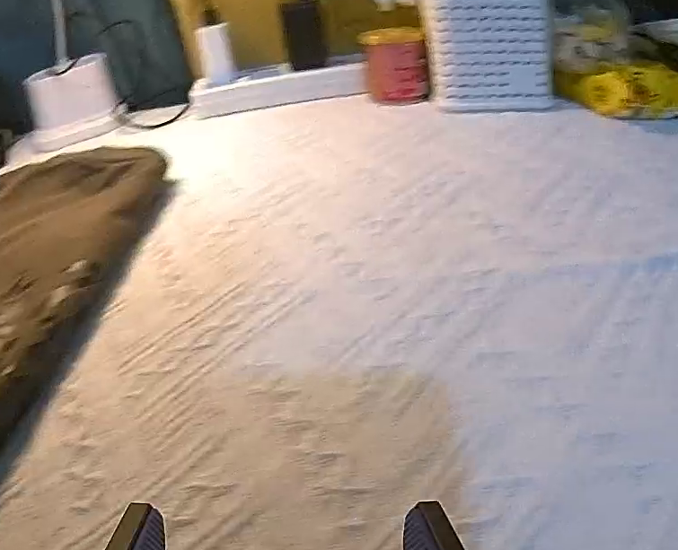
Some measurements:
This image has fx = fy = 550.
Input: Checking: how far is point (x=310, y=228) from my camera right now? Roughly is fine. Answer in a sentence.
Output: I'd say 295 millimeters.
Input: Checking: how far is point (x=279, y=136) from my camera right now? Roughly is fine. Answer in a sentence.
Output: I'd say 422 millimeters.
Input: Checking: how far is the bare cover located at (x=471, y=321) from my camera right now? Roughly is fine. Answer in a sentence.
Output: I'd say 217 millimeters.
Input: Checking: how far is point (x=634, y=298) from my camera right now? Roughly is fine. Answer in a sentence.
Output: I'd say 216 millimeters.
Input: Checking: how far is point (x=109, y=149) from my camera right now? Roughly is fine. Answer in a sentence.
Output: I'd say 366 millimeters.
